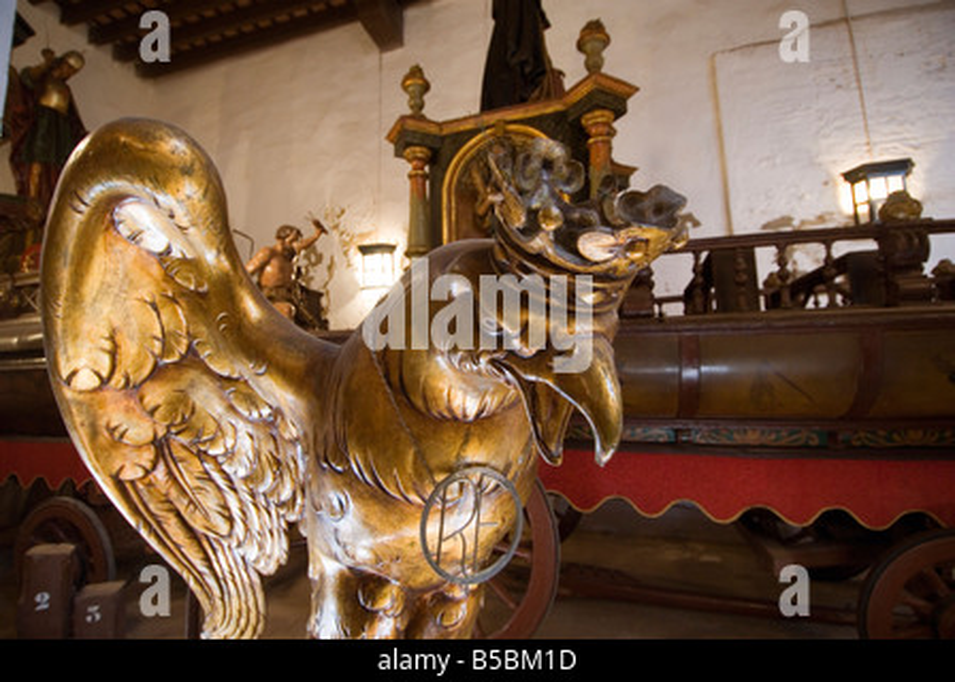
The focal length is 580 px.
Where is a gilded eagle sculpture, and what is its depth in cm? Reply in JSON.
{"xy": [312, 401], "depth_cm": 79.2}
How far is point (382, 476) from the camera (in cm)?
71.2
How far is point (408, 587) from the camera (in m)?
0.794
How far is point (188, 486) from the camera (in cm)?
86.5
